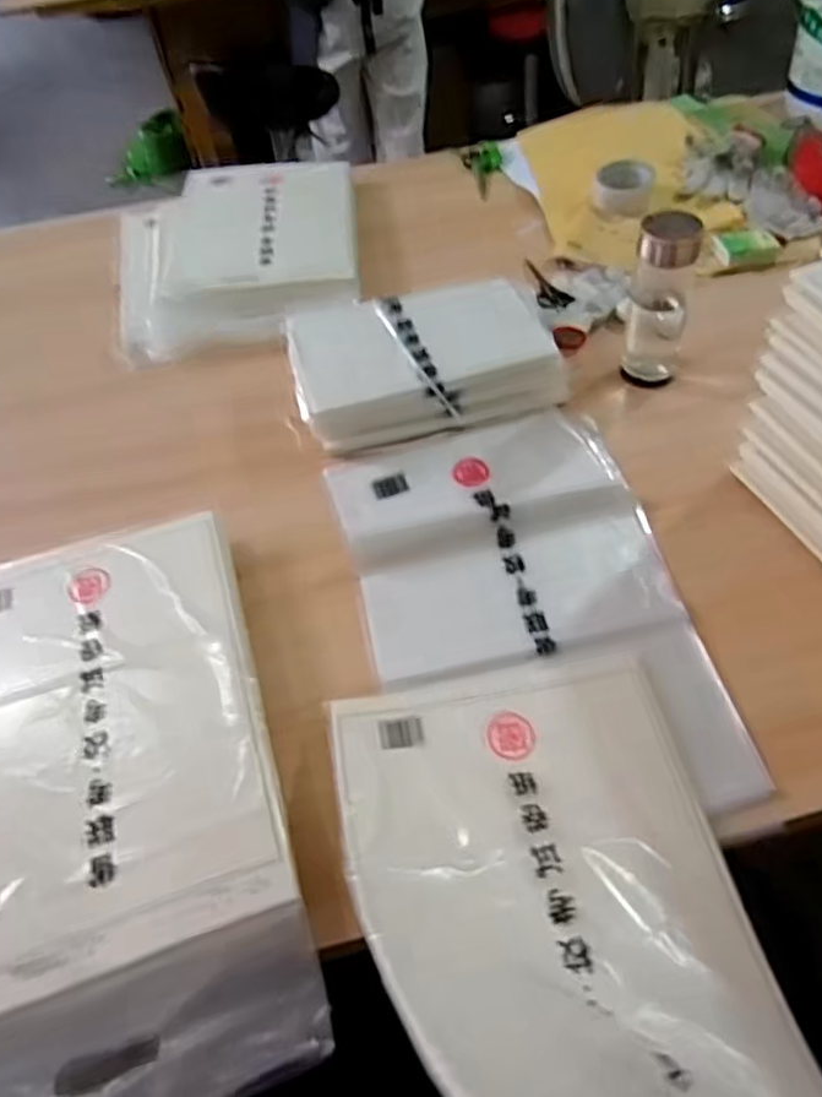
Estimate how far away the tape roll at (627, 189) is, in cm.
114.2
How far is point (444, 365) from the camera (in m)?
0.877
